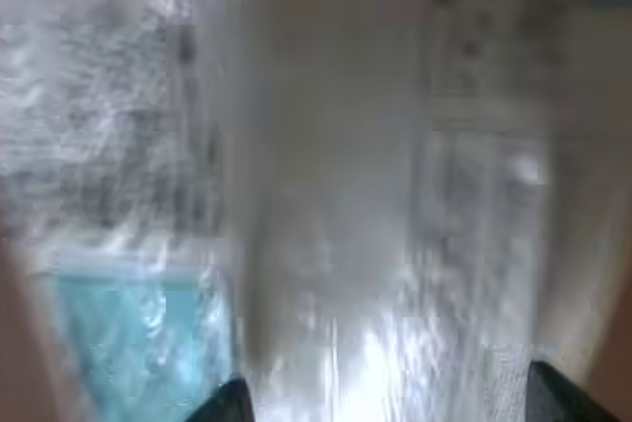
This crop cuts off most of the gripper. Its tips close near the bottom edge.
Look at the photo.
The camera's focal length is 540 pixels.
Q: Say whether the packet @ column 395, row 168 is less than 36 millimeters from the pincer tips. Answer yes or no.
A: no
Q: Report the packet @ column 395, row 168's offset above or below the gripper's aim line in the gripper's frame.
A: 29 millimeters up
